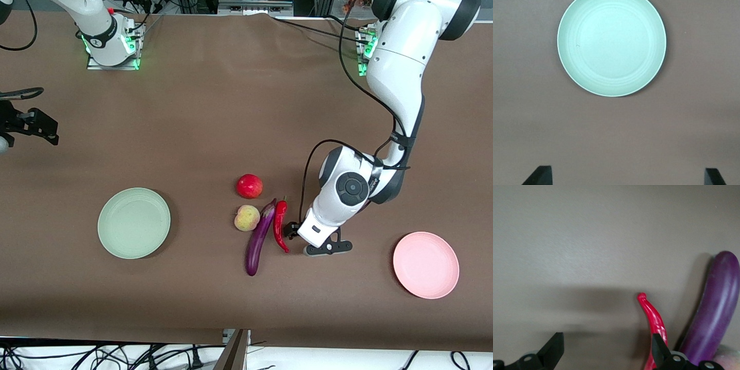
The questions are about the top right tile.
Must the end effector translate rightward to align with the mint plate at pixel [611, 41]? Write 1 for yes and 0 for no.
0
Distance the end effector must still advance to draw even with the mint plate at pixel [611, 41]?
39.8 centimetres.
